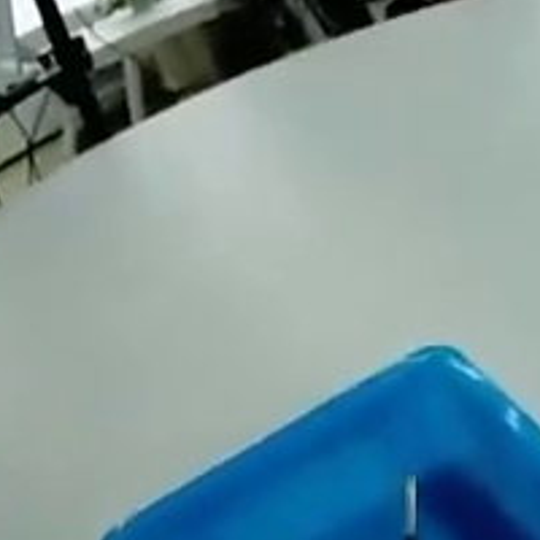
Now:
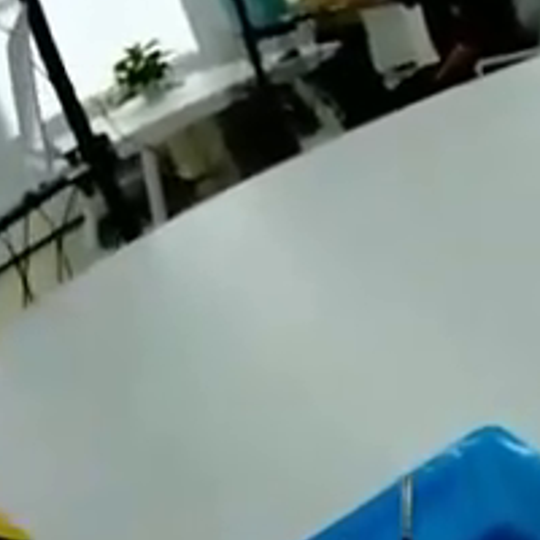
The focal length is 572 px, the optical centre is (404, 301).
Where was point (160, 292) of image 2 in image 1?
[122, 195]
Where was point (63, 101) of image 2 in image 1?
[41, 5]
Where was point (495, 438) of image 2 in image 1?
[445, 359]
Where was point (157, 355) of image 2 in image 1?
[110, 258]
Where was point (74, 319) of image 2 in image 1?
[33, 222]
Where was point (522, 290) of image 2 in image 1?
[498, 206]
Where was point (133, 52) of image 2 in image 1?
out of view
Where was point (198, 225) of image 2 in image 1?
[168, 127]
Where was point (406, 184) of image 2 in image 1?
[386, 94]
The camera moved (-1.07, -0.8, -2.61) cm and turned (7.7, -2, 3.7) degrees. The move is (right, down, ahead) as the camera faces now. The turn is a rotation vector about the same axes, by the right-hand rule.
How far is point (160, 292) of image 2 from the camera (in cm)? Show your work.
Match in image 1: (122, 195)
Lens distortion: too large to triangulate
Estimated depth ≈ 50.2 cm
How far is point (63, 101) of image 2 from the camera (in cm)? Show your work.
Match in image 1: (41, 5)
Lens distortion: too large to triangulate
Estimated depth ≈ 75.6 cm
